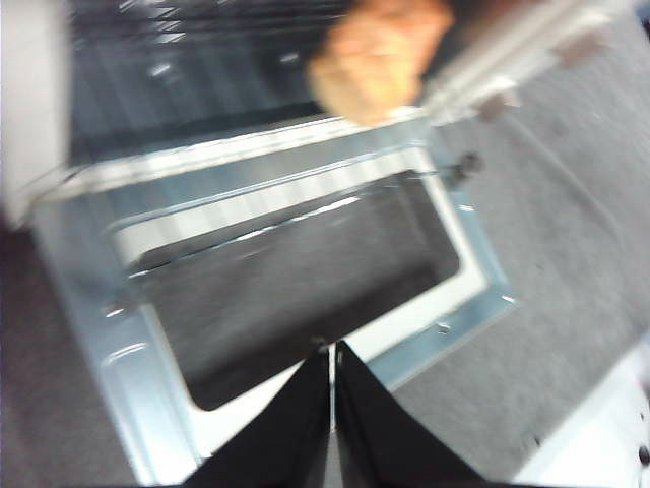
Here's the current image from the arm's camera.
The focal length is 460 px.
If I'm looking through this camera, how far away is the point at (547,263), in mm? It's roughly 468 millimeters from the lens.
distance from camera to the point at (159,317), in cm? Its depth is about 27.0 centimeters.
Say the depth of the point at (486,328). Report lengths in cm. 40.2 centimeters from the camera.
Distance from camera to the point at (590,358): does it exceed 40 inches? Nope
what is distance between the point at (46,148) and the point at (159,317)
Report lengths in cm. About 12.4 centimeters apart.
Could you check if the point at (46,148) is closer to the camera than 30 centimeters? Yep
